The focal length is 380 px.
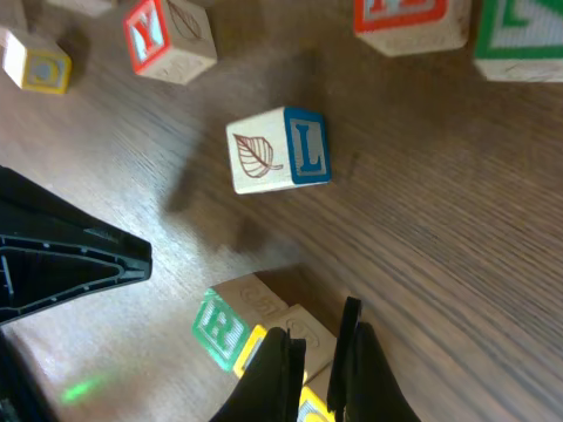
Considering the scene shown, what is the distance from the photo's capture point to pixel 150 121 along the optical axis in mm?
241

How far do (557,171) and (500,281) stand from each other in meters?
0.042

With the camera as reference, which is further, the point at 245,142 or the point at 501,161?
the point at 245,142

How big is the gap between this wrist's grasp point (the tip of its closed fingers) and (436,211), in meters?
0.083

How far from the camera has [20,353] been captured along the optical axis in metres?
0.405

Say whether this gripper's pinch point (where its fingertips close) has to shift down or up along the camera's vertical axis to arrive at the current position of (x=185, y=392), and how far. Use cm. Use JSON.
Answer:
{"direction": "down", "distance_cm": 8.2}

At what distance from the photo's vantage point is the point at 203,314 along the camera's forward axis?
18.1 centimetres

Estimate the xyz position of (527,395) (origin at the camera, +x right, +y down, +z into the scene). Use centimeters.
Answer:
(8.8, 6.6, 13.2)

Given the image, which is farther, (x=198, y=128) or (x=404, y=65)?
(x=198, y=128)

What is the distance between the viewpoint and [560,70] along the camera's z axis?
0.346 ft

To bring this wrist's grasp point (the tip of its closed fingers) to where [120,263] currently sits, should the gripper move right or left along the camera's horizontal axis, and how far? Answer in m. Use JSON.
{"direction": "left", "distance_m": 0.082}

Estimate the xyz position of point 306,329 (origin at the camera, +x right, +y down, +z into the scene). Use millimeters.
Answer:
(12, 54, 171)

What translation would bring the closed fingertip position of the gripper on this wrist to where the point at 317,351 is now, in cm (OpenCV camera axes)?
(1.2, 2.6, 7.0)

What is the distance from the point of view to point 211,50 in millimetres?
200

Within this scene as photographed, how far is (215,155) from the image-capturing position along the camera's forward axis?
211mm

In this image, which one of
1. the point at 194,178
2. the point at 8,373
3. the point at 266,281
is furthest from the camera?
the point at 8,373

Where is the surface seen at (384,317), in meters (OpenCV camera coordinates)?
(0.044, 0.045, 0.161)

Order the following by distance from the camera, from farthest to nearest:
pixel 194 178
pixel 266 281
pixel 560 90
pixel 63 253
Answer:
pixel 194 178 > pixel 266 281 > pixel 63 253 > pixel 560 90

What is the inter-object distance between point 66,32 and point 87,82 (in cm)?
4.8

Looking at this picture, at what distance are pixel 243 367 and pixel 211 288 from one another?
3.8cm

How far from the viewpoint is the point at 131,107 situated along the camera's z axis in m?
0.251

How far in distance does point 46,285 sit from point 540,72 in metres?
0.221

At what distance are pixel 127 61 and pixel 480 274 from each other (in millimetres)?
239

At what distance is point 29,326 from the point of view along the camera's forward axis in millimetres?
384

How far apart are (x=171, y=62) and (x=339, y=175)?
102mm

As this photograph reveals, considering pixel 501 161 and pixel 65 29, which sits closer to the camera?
pixel 501 161

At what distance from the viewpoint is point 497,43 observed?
103 mm
